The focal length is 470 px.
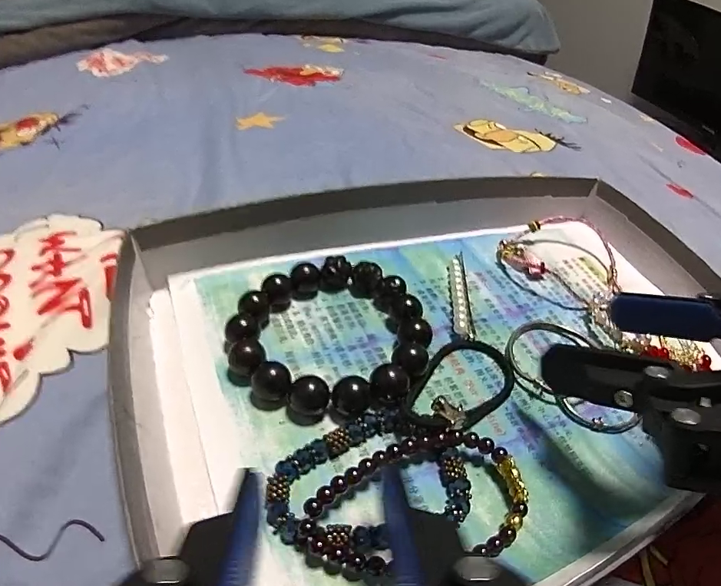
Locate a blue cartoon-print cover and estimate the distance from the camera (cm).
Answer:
(15,180), 28.4 cm

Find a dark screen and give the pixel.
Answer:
(707, 64)

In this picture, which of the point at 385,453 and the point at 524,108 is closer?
the point at 385,453

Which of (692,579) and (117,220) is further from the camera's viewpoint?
(117,220)

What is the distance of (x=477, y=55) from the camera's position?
91.3 centimetres

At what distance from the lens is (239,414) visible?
157 mm

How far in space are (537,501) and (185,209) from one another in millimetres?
237

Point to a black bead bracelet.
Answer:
(331, 334)

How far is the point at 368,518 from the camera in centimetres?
13.2

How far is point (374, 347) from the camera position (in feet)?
0.628

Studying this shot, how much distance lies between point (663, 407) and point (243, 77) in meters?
0.567

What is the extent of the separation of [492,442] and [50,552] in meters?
0.150

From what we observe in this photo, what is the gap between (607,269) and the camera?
26.6cm

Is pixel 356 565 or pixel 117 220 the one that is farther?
pixel 117 220

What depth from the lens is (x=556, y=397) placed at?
0.598ft

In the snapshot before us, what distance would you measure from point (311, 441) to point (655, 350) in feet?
0.592

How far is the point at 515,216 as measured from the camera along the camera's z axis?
0.917ft

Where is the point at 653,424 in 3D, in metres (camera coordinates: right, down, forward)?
(0.079, 0.032, 0.106)

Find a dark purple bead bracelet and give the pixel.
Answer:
(336,488)

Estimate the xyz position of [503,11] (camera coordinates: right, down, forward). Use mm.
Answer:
(362, -712, 992)

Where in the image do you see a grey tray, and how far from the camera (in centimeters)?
(127, 349), 15.0 centimeters

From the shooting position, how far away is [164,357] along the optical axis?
0.173 m
